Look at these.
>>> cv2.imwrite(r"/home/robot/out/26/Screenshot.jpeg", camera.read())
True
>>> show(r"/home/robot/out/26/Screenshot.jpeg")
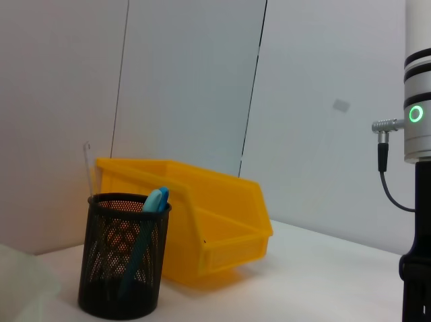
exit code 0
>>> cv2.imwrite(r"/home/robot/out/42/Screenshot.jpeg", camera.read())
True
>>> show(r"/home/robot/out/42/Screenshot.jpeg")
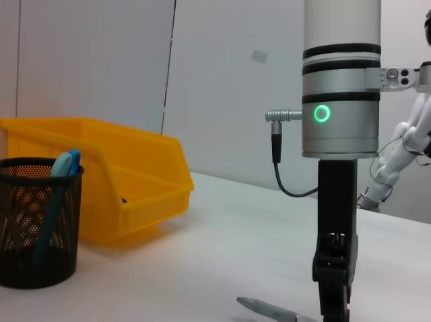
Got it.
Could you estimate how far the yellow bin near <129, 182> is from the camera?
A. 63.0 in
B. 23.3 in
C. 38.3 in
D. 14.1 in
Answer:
B
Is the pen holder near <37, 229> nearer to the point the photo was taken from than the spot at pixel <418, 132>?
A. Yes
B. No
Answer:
A
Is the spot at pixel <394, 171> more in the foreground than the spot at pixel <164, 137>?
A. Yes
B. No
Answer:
B
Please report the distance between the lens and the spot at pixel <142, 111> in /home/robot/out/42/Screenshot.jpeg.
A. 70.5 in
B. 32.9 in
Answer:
B
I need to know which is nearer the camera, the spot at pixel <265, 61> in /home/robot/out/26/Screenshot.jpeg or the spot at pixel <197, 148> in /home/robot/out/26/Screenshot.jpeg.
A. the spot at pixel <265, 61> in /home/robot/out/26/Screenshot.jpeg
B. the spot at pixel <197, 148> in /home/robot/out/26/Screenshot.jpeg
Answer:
B
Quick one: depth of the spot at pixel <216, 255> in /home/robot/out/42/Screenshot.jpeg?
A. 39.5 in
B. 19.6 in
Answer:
B
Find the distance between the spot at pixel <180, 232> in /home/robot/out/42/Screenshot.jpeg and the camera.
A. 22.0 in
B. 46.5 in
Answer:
A
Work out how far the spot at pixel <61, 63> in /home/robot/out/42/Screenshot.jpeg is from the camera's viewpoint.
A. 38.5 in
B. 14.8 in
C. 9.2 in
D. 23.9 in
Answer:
D
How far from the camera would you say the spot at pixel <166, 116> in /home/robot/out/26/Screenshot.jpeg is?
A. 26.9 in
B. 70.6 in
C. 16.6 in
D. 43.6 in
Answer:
A
